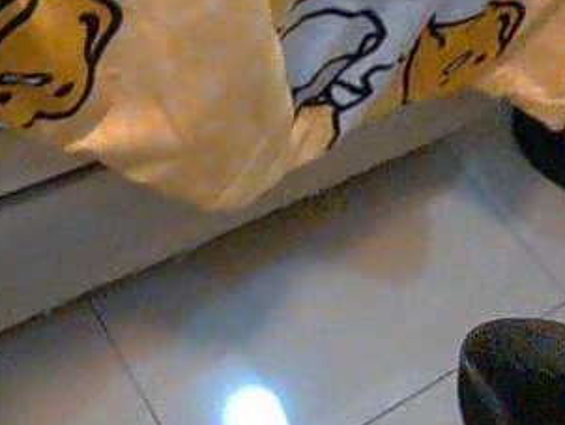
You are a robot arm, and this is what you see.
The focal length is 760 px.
Input: Tell me which of the spot at pixel x=472, y=257 and the spot at pixel x=255, y=111 is more distant from the lens.
Output: spot at pixel x=472, y=257
Input: How far from the camera would you say the spot at pixel x=53, y=219 is? [mm]
Output: 575
Input: What depth would a depth sensor at the camera report for the spot at pixel x=507, y=83? [mm]
Output: 795
Input: the depth at the spot at pixel x=231, y=154? [mm]
Output: 479
Input: Is it the spot at pixel x=395, y=43 or the spot at pixel x=457, y=281 that's closer to the camera?
Output: spot at pixel x=395, y=43
